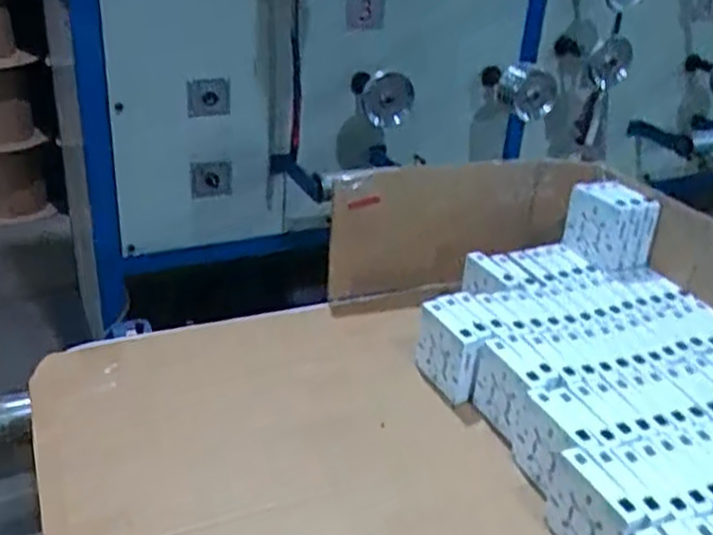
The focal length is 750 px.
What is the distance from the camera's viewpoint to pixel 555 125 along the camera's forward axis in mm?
1862

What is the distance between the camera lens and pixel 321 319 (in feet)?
3.235

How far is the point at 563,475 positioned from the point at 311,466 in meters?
0.243

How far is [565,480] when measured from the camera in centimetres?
67.6

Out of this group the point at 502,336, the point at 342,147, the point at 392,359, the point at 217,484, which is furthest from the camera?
the point at 342,147

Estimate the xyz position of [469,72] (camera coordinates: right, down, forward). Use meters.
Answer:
(0.289, -0.499, 1.920)

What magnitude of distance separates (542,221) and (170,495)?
641 millimetres

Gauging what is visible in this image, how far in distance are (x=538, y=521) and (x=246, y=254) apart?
45.68 inches

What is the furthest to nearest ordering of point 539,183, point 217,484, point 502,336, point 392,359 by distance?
point 539,183
point 392,359
point 502,336
point 217,484

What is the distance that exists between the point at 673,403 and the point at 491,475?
0.623ft

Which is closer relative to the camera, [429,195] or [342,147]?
[429,195]

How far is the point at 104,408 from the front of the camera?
2.646ft

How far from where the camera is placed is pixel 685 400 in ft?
2.390

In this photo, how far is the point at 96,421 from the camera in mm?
786

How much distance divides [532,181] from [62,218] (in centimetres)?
208.7

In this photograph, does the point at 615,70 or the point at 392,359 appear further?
the point at 615,70

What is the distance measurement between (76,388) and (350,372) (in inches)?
12.27

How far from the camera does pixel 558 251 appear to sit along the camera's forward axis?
3.241 feet

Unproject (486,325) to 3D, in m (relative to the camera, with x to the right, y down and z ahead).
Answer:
(0.143, 0.064, 0.827)

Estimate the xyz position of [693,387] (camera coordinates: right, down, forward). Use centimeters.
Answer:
(33.6, 11.9, 74.7)

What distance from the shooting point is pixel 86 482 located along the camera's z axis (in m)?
0.707

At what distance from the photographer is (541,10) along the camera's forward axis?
73.28 inches

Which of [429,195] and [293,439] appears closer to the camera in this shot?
[293,439]
